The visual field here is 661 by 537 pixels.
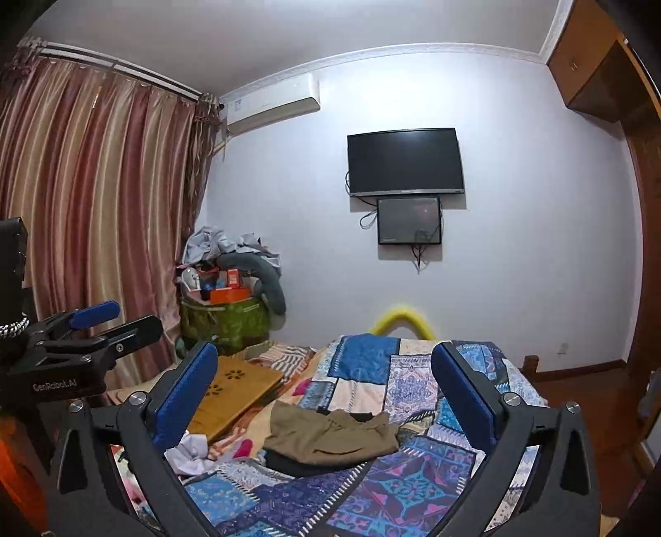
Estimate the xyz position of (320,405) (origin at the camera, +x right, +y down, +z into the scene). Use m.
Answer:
(-0.005, 0.380, 0.669)

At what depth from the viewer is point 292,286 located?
1.854 m

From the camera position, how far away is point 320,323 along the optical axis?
5.904 feet

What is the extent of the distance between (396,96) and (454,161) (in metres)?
0.640

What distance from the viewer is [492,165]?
4.077ft

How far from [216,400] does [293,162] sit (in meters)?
1.633

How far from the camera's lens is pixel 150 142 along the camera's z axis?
1427 millimetres

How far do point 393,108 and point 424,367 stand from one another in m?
1.592

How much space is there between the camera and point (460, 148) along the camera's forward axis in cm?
130.8

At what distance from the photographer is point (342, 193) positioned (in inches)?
64.79

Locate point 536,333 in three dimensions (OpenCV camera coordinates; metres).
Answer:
(1.437, 0.399, 1.234)

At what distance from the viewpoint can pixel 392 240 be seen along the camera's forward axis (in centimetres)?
148.8

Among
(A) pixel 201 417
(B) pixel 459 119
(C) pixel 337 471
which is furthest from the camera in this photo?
(B) pixel 459 119

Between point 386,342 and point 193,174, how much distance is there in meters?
1.967

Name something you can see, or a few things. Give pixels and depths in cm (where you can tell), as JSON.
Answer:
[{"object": "quilt", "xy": [405, 492]}, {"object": "pants", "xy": [331, 437], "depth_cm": 49.3}]

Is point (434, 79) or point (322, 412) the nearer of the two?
point (322, 412)

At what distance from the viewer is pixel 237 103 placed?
5.729 ft

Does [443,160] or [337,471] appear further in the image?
[443,160]
